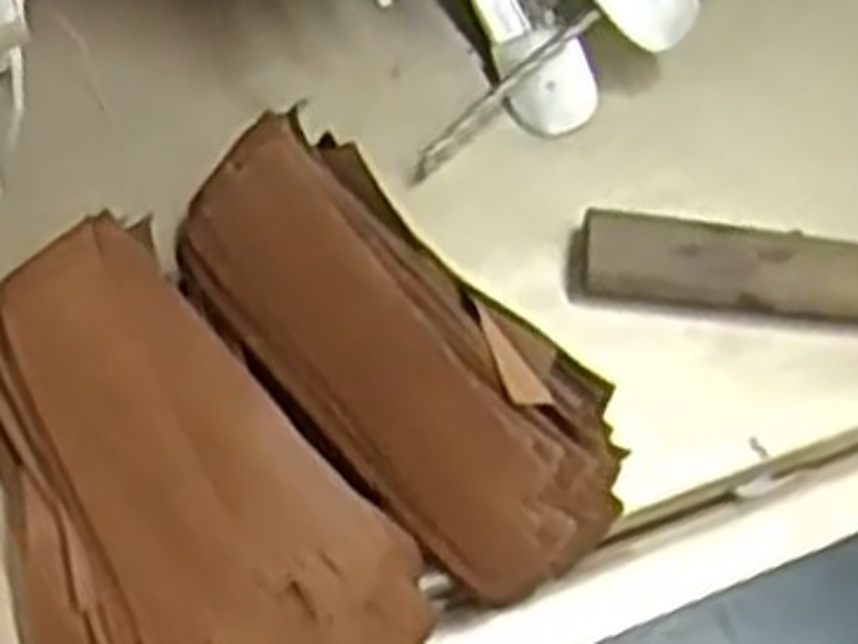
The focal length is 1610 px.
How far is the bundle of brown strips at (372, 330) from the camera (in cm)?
43.1
